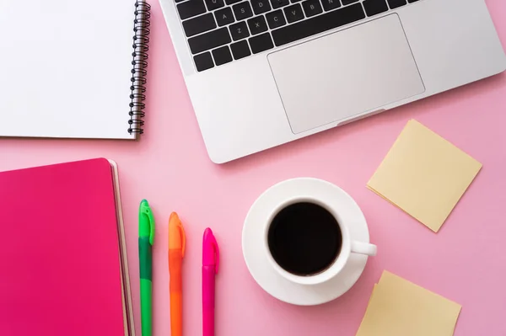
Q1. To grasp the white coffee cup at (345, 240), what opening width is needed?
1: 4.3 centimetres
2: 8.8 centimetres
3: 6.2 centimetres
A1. 2

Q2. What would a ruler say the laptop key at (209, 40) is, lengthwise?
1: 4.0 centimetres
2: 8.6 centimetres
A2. 1

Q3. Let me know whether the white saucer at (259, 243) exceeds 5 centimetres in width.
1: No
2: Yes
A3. 2

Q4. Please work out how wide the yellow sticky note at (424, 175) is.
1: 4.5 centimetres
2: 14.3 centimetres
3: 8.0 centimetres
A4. 3

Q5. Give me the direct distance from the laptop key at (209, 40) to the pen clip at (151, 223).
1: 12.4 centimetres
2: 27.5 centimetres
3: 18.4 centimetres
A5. 3

